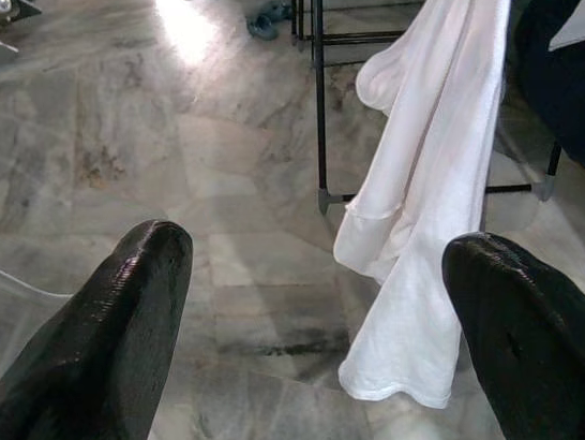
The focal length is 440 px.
<question>Quick one: depth of the spot at (278,378)?</question>
<answer>roughly 78.0 cm</answer>
<question>Note to self: check how much farther the spot at (214,297) is from the camera than the spot at (434,25).</question>
<answer>roughly 51.4 cm</answer>
<question>Compute the norm of the vector from the spot at (60,154) to the spot at (434,25).</question>
<answer>roughly 110.9 cm</answer>
<question>If you measured from the camera, would the spot at (203,419) or the spot at (527,370) be closer?</question>
<answer>the spot at (527,370)</answer>
<question>How far is the spot at (60,154) from me, looking through this camera?</question>
<answer>roughly 118.0 cm</answer>
<question>What depth would a depth sensor at the camera report for the spot at (207,348)?</question>
<answer>roughly 81.9 cm</answer>
<question>How far is the spot at (214,297) from the spot at (207,348)?</question>
<answer>roughly 10.8 cm</answer>
